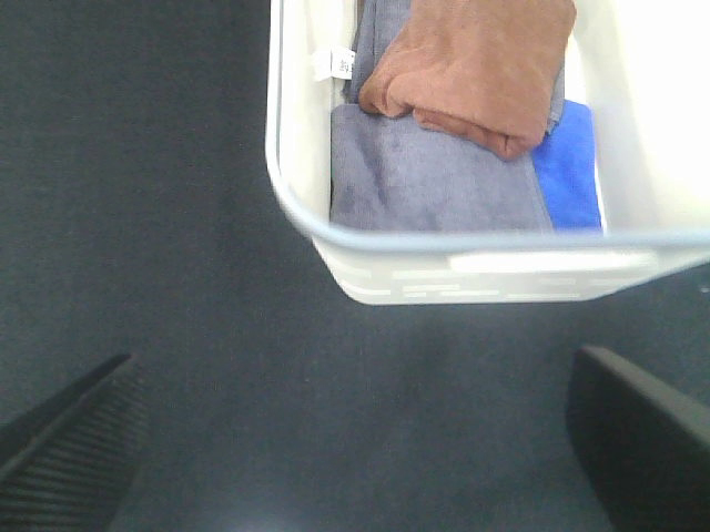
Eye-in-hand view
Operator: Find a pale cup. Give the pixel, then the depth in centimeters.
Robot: Not in view.
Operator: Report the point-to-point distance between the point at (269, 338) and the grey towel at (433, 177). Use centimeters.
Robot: Approx. 18 cm.
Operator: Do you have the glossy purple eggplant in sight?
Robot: Nope.
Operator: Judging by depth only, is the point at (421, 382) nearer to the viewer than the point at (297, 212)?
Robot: Nope.
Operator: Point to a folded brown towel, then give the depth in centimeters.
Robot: (472, 67), 40 cm
